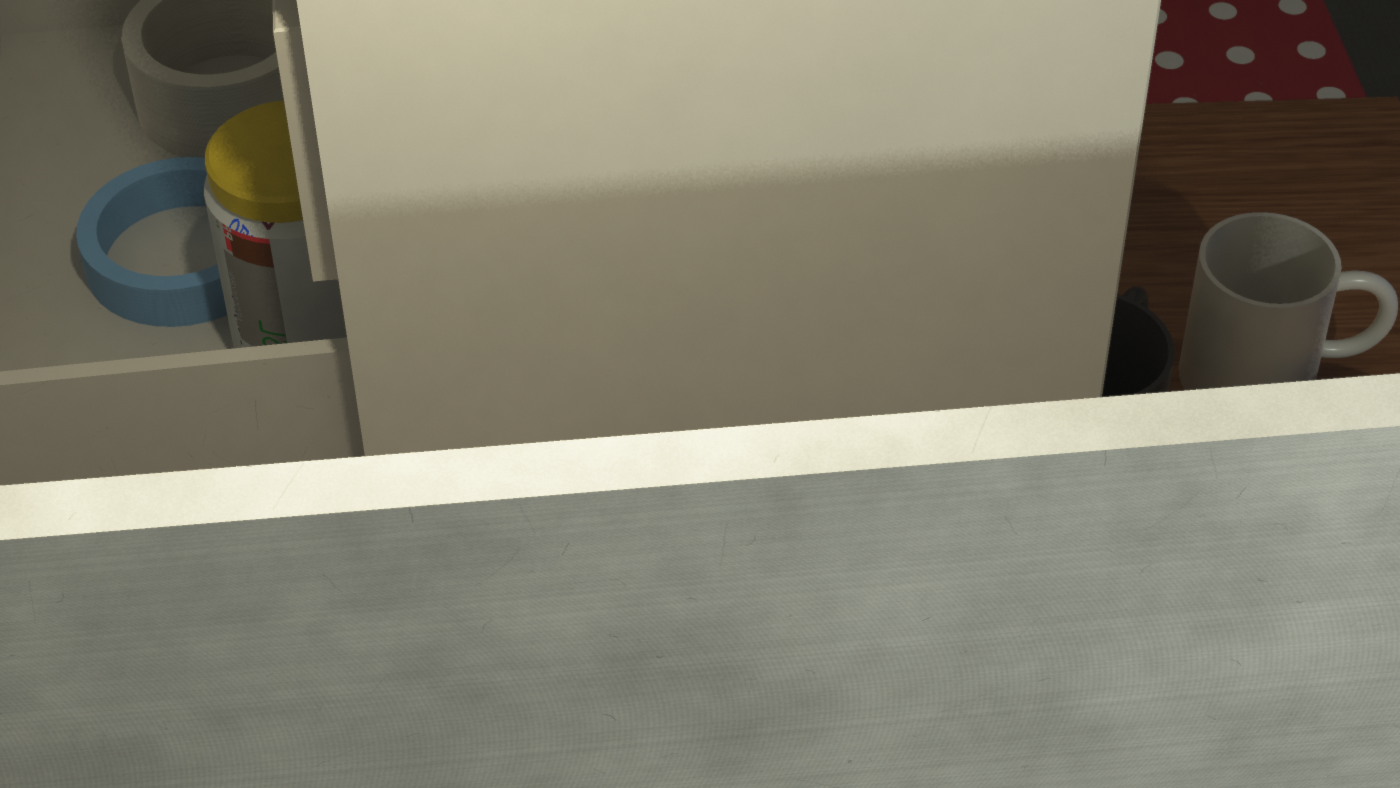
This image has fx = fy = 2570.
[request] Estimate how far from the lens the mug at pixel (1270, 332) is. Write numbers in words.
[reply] One hundred thirty-four centimetres
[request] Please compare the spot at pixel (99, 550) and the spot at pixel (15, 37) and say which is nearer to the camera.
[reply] The spot at pixel (99, 550)
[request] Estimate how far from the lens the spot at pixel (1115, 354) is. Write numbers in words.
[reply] One hundred thirty-six centimetres
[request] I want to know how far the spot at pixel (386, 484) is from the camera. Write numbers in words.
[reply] Seventy centimetres
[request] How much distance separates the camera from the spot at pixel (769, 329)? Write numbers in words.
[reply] One hundred five centimetres
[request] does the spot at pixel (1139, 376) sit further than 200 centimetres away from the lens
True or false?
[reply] False
